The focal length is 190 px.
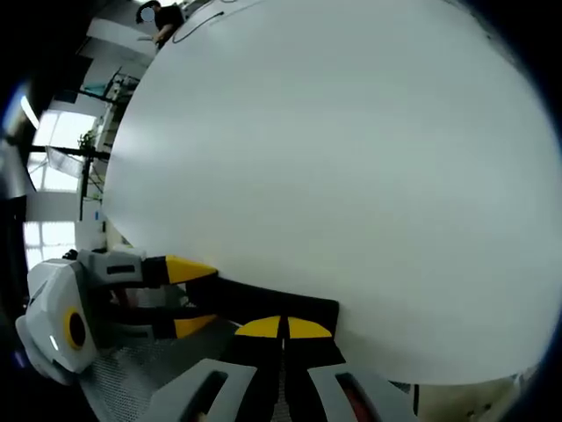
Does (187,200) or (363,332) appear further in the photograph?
(187,200)

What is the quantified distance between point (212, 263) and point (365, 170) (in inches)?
6.01

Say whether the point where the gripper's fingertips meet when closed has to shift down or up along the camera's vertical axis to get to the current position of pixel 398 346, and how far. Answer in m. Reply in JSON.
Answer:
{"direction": "down", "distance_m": 0.034}

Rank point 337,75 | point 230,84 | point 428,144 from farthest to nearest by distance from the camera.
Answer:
1. point 230,84
2. point 337,75
3. point 428,144

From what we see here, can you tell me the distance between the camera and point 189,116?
0.639 ft

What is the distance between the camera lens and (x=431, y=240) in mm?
92

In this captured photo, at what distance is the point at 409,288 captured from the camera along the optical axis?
0.321ft

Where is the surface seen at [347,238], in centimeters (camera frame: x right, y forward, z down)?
(4.3, 11.7, 0.8)

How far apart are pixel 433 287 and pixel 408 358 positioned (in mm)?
61

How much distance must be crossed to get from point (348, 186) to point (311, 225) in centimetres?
3.7

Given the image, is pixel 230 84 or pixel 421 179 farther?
pixel 230 84

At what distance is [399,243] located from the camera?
0.10 metres

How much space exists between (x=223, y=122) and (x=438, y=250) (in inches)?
8.62

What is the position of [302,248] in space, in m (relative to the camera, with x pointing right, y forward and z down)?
(0.014, 0.130, 0.015)

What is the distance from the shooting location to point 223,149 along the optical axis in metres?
0.16

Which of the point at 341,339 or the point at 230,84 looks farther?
the point at 230,84

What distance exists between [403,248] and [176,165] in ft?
0.82

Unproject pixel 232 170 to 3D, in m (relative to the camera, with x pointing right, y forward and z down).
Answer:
(-0.045, 0.158, -0.051)

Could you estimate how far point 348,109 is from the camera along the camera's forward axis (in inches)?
4.49

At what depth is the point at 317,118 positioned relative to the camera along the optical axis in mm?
125

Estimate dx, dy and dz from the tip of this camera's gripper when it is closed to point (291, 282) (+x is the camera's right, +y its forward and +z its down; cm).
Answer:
(-0.5, 0.6, -1.4)

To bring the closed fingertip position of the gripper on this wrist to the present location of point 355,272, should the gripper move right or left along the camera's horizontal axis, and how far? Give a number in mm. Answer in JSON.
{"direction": "right", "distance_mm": 37}

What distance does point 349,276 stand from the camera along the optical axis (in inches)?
4.56

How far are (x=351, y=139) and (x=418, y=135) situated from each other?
0.169 ft

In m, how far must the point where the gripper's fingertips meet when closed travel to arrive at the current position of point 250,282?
0.04

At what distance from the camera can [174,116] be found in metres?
0.21

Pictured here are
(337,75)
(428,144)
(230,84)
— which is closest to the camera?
(428,144)
